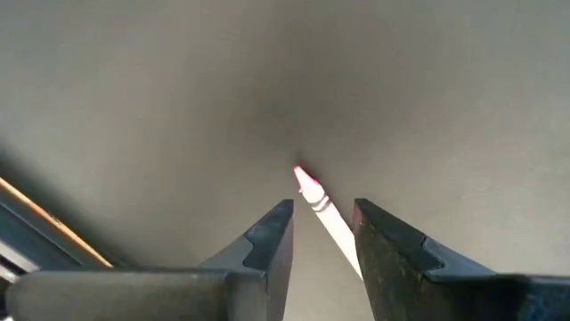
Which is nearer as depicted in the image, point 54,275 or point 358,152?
point 54,275

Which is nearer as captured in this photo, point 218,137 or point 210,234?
point 218,137

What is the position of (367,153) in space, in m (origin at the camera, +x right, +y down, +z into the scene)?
(0.034, -0.004, 0.124)

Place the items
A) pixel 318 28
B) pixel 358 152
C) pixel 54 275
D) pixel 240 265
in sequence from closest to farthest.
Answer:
pixel 54 275
pixel 240 265
pixel 318 28
pixel 358 152

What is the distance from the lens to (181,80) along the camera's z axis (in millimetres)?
109

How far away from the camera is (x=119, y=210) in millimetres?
135

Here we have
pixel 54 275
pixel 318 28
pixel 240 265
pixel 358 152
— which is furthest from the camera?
pixel 358 152

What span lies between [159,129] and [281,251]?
75mm

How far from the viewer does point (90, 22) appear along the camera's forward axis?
0.100 meters

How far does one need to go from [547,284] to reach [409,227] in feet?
0.151

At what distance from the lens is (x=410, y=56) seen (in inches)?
4.21

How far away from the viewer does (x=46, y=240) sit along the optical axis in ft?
0.435

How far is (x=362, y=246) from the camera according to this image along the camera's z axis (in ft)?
0.295

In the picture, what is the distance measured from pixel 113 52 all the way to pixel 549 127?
177 millimetres

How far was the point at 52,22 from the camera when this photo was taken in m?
0.100

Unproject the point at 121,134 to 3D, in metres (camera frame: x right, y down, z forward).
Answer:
(-0.068, -0.012, 0.118)

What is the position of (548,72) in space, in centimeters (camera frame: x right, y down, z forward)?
(10.1, -3.5, 11.0)

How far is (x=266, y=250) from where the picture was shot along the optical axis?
6.7 centimetres

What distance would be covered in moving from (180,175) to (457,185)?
126 mm

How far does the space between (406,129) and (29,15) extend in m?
0.145

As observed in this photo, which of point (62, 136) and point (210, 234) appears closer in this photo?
point (62, 136)

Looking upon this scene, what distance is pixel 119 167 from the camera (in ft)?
0.409

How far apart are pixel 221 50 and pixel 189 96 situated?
0.022m
